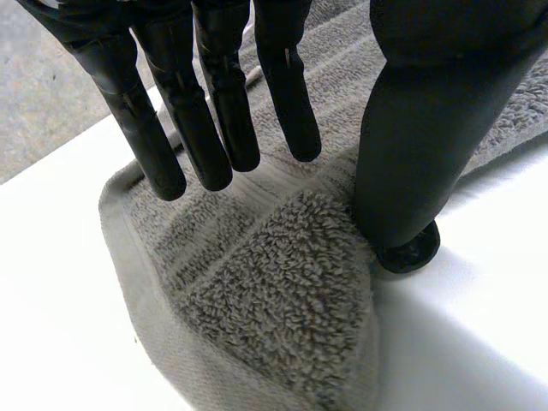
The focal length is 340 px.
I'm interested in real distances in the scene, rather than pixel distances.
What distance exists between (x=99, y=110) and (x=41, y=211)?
0.846 feet

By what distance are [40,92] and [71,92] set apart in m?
0.047

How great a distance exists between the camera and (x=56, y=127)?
618 mm

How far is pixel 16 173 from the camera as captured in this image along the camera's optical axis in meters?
0.608

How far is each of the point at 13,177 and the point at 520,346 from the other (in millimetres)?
750

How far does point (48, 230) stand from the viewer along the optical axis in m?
0.441

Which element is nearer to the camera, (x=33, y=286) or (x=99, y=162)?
(x=33, y=286)

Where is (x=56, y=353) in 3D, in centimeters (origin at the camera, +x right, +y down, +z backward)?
(-20.2, 13.4, -30.9)

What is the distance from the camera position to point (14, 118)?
1.912ft

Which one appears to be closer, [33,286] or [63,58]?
[33,286]

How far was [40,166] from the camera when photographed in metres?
0.586

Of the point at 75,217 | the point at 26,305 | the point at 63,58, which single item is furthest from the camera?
the point at 63,58

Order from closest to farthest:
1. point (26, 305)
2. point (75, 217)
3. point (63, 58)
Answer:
point (26, 305) < point (75, 217) < point (63, 58)

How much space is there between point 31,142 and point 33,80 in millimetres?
110

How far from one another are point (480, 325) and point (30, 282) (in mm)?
444

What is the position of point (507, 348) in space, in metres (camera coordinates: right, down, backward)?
(0.135, 0.081, -0.193)

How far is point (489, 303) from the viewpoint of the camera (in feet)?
0.690

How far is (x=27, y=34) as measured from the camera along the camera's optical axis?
1.824 feet

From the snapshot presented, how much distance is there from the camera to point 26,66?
1.863ft

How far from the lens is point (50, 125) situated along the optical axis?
2.011ft

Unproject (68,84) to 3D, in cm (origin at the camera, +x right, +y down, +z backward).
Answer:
(-37.6, -22.6, -60.7)

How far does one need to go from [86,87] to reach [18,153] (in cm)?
17.0

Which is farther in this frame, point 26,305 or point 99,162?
point 99,162
